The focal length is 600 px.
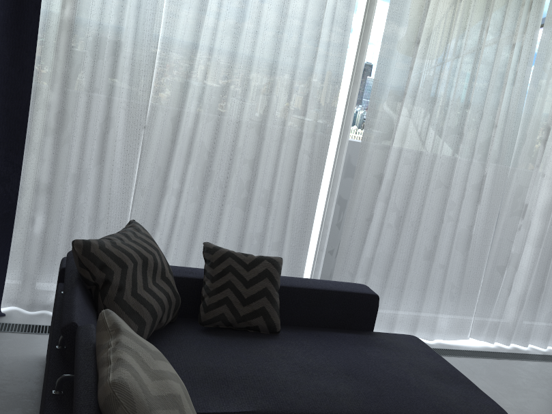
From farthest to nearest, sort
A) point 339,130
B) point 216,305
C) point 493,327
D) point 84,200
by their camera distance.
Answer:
point 493,327
point 339,130
point 84,200
point 216,305

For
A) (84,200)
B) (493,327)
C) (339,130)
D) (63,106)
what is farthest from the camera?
(493,327)

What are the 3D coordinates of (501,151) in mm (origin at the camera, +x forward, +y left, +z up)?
(3994, -1494, 372)

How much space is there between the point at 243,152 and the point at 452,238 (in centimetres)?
152

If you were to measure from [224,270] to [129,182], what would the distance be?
87cm

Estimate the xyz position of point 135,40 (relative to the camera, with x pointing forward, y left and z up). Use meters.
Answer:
(3.17, 0.75, 0.89)

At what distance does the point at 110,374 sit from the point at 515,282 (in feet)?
11.5

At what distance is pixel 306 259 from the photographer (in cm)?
379

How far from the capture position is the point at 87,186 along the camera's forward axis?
3320 mm

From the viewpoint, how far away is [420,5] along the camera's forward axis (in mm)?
3541

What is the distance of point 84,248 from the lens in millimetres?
2300

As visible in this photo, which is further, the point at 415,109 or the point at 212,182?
the point at 415,109

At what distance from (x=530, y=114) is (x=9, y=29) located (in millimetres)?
3198

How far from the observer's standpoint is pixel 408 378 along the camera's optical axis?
2.70 metres

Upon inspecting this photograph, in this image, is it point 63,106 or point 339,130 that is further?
point 339,130

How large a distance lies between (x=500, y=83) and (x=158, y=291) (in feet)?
8.51

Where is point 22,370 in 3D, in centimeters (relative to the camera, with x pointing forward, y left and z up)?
(275, 115, -74)

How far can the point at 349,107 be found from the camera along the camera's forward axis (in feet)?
12.2

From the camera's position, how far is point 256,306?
112 inches

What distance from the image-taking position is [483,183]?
395 cm

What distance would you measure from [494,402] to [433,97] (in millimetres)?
1826

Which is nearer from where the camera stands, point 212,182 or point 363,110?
point 212,182

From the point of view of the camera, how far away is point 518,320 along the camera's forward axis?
4315mm
